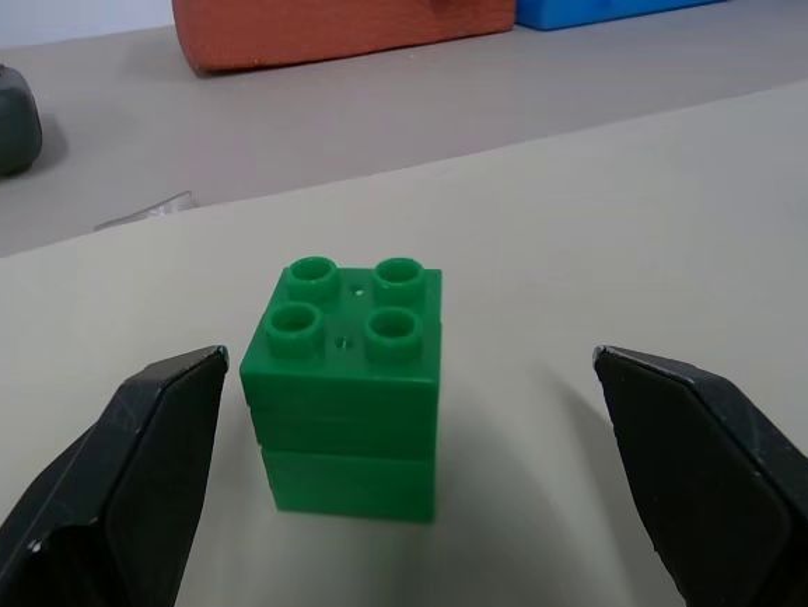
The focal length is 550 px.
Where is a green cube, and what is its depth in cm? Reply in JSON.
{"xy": [347, 391], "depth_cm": 8.3}
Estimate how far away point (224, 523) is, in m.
0.107
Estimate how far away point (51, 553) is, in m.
0.056
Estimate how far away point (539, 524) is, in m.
0.102
